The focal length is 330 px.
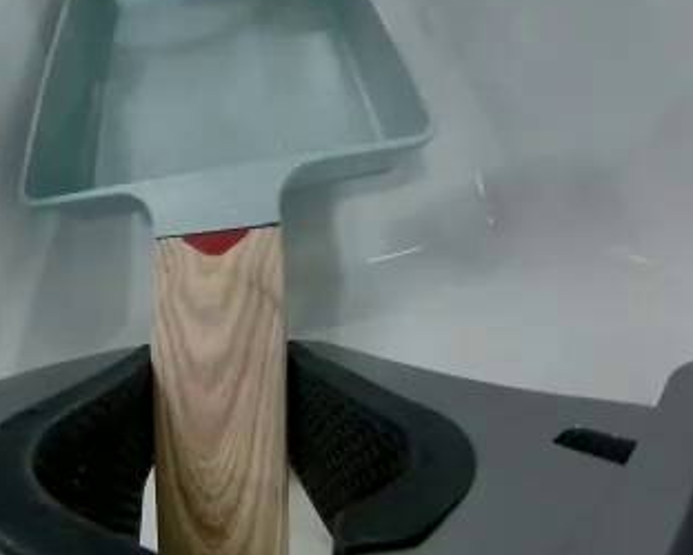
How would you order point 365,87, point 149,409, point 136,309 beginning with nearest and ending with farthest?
point 149,409 → point 136,309 → point 365,87

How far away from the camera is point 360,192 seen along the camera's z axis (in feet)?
0.523

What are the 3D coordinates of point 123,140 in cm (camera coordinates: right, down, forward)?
(-10.2, -6.2, 12.3)

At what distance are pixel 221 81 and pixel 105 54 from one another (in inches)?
3.05

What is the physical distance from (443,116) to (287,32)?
0.096m

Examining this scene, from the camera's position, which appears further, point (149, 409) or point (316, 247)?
point (316, 247)

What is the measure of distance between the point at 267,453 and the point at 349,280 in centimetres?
8.5

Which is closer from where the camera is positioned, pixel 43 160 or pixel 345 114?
pixel 43 160

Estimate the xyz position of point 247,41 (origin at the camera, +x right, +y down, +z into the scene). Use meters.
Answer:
(-0.044, -0.125, 0.145)

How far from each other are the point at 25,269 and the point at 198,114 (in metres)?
0.112

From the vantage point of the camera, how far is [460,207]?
171 mm

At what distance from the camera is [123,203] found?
0.305ft

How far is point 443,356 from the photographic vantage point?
0.164 metres

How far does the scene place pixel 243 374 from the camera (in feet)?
0.281

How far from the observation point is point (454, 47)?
0.178m

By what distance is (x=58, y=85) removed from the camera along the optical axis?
98mm

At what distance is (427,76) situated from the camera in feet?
0.569

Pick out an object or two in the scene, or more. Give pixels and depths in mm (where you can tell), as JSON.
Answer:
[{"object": "pan", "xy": [223, 96], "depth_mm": 137}, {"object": "white sink", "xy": [560, 16]}]
